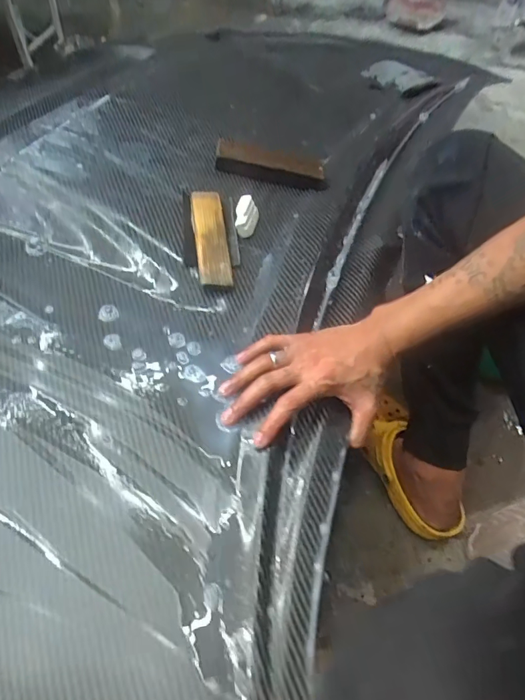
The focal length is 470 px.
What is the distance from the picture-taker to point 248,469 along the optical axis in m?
0.410

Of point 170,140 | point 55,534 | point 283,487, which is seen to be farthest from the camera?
point 170,140

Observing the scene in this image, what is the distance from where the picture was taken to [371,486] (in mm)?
731

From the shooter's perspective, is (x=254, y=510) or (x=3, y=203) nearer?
(x=254, y=510)

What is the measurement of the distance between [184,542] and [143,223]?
1.295 ft

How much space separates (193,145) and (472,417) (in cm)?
52.3

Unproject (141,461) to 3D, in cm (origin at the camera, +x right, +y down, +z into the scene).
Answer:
(-10.5, 9.8, 41.0)

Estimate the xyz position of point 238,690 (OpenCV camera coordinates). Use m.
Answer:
(-0.016, 0.231, 0.318)

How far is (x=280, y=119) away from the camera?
115.2cm

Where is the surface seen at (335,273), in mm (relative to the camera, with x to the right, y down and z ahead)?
(93, -97, 593)

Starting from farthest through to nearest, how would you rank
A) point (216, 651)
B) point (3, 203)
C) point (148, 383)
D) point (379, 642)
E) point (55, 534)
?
point (3, 203) → point (148, 383) → point (55, 534) → point (216, 651) → point (379, 642)

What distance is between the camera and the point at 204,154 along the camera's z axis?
653 millimetres

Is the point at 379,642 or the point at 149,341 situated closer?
the point at 379,642

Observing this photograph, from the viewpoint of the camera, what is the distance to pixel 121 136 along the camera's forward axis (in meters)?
0.627

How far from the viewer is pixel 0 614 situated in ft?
1.112

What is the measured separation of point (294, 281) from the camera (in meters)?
0.543

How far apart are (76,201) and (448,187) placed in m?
0.438

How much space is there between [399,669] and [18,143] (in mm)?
662

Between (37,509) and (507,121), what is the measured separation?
1.800m

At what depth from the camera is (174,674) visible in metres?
0.324

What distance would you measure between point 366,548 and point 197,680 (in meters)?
0.410

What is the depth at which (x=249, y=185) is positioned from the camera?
0.647 m

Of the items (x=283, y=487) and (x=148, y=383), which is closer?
(x=283, y=487)
